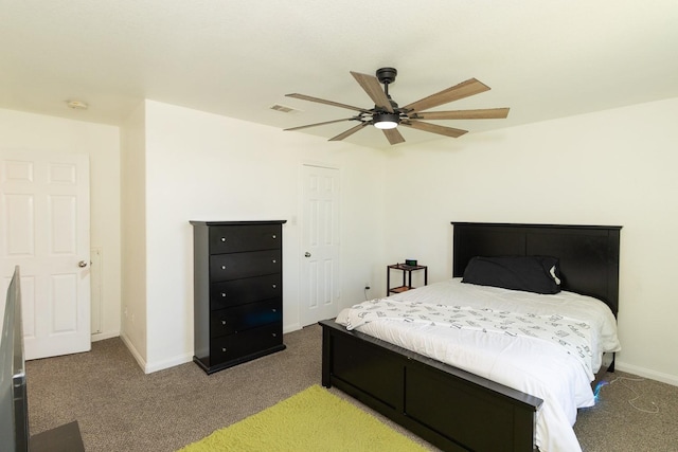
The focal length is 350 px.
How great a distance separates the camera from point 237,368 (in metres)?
3.18

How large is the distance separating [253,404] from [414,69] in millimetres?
2690

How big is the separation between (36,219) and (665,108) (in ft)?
19.3

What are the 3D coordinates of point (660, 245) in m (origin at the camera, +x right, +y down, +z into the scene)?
(2.82, 0.17, 3.03)

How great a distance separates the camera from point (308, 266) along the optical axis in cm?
440

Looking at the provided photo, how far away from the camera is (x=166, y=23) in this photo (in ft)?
6.06

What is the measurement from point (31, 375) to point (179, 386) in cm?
144

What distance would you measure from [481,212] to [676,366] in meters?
2.17

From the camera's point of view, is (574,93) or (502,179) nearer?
(574,93)

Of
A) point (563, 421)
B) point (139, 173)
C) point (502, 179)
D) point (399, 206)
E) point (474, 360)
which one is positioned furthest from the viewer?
point (399, 206)

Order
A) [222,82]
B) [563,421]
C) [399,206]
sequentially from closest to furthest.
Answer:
[563,421]
[222,82]
[399,206]

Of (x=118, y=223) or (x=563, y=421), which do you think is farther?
(x=118, y=223)

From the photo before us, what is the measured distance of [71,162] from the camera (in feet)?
11.6

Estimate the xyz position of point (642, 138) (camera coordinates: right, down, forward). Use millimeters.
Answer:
(2717, -787, 3092)

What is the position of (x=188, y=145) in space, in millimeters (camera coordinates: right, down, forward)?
(-1448, -772, 3312)

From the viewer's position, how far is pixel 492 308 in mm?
2820

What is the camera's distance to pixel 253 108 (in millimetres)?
3260

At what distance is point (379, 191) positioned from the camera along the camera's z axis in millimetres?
5238

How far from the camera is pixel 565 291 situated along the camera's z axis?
3396 millimetres

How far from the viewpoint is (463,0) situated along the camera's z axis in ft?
5.35

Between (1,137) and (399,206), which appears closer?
(1,137)

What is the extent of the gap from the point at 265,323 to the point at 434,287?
1761mm

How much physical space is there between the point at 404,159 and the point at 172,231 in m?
3.19
